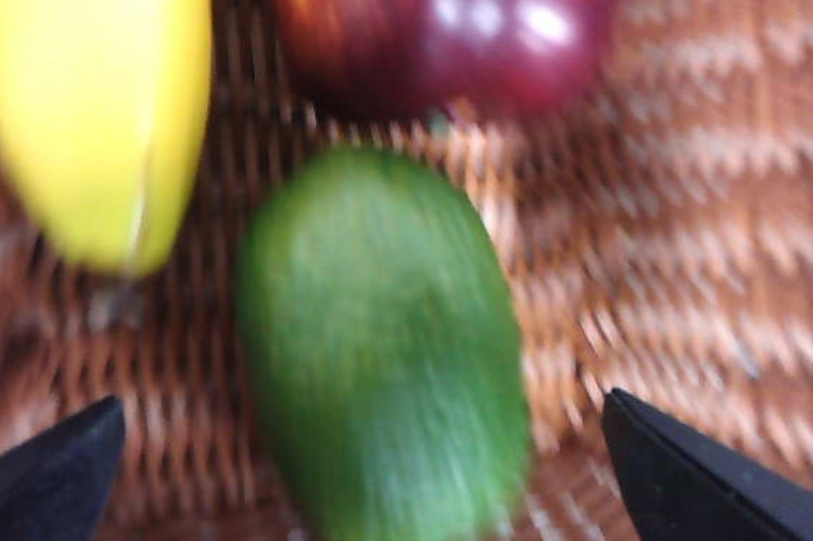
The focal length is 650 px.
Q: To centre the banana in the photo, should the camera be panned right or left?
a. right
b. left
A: b.
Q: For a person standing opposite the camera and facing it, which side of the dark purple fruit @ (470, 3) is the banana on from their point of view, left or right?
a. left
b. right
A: b.
